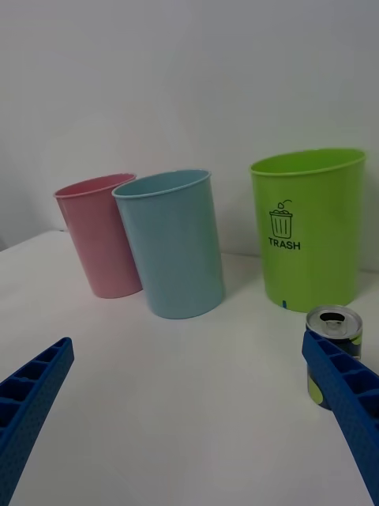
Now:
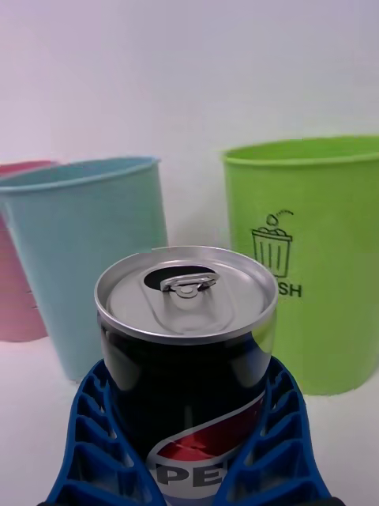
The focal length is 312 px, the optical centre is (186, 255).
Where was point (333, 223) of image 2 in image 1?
[314, 205]
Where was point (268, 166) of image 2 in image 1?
[276, 176]
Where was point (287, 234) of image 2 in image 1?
[289, 212]
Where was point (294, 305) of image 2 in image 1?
[296, 255]
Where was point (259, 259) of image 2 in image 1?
[275, 229]
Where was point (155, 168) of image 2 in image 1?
[209, 179]
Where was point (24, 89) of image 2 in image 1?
[97, 120]
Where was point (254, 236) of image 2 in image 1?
[271, 215]
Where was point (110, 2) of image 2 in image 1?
[166, 63]
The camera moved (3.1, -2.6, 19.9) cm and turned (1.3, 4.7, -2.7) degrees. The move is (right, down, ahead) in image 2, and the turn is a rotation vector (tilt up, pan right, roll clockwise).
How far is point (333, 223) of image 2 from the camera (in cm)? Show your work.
In image 1: (314, 205)
Lens distortion: small
Without the rotation = (314, 205) rotated by (-1.3, -4.7, 2.7) degrees = (287, 219)
Parallax in x = 287 - 333 = -46 px
Pixels from centre = 287 - 186 = 101 px
Depth = (focal length × move right - pixels from centre × move ahead) / parallax = (312 × 3.1 - 101 × 19.9) / (-46) = (967.2 - 2009.9) / (-46) = -1042.7 / (-46) = 22.7 cm
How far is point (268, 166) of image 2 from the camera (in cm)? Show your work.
In image 1: (276, 176)
Lens distortion: small
Without the rotation = (276, 176) rotated by (-1.3, -4.7, 2.7) degrees = (252, 189)
Parallax in y = 189 - 166 = 23 px
Pixels from centre = 189 - 255 = -66 px
Depth = (focal length × move down - pixels from centre × move ahead) / parallax = (312 × (-2.6) - (-66) × 19.9) / 23 = (-811.2 - (-1313.4)) / 23 = 502.2 / 23 = 21.8 cm
